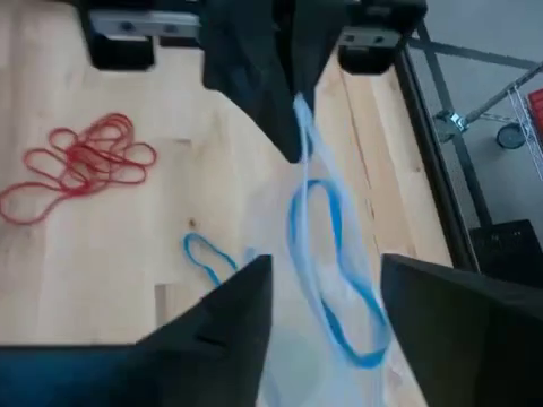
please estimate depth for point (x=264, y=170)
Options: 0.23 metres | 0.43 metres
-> 0.43 metres
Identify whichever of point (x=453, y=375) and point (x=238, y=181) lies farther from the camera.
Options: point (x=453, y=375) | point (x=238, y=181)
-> point (x=238, y=181)
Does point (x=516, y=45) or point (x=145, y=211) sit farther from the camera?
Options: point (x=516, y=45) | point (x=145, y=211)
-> point (x=516, y=45)
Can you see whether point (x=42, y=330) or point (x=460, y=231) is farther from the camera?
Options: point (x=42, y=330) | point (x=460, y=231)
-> point (x=460, y=231)
